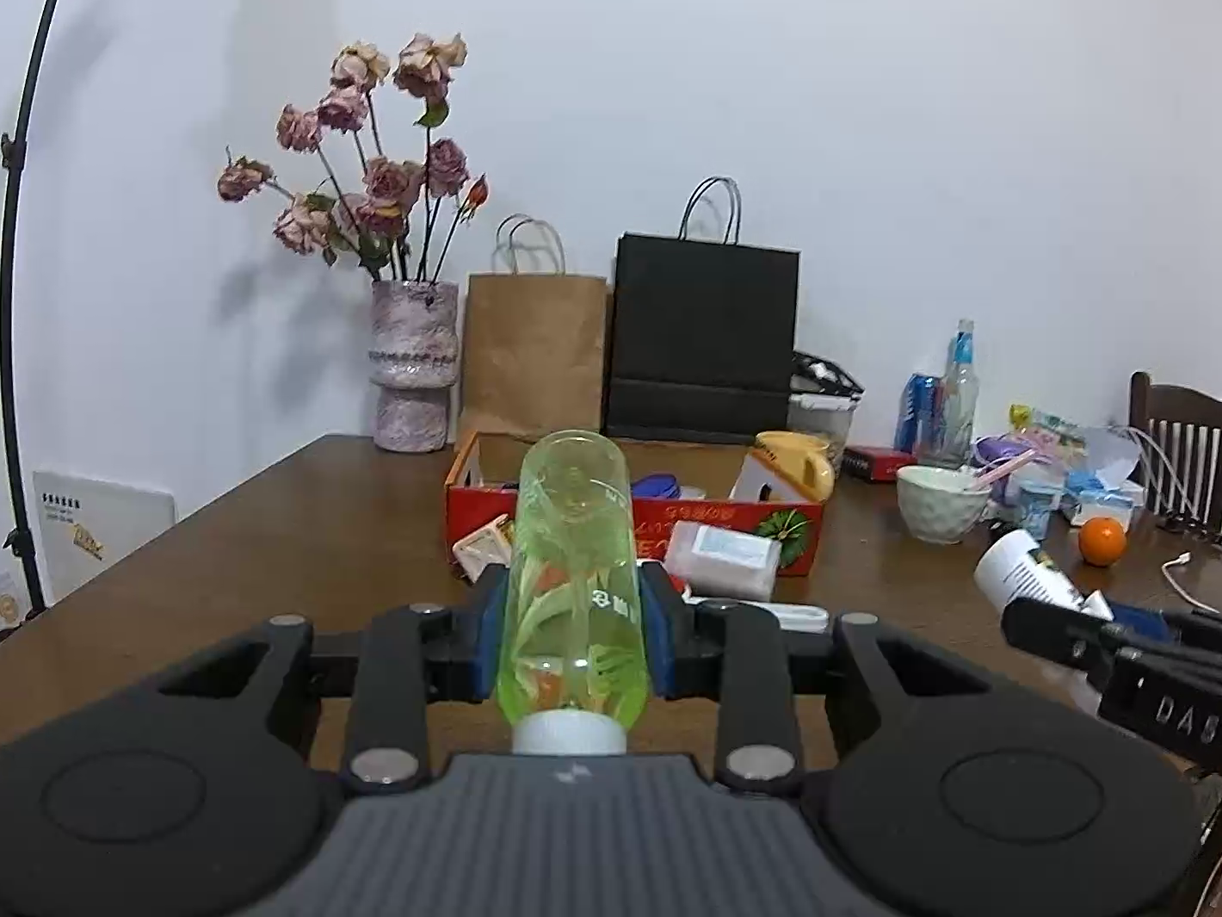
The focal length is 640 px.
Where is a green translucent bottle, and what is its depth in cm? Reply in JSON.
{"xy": [570, 635], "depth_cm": 12.0}
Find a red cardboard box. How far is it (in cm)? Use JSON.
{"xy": [781, 511], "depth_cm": 53.2}
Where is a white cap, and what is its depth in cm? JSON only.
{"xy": [566, 728], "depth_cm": 10.3}
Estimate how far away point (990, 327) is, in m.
0.953
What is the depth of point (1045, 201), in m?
0.906
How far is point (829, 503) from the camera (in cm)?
77.5
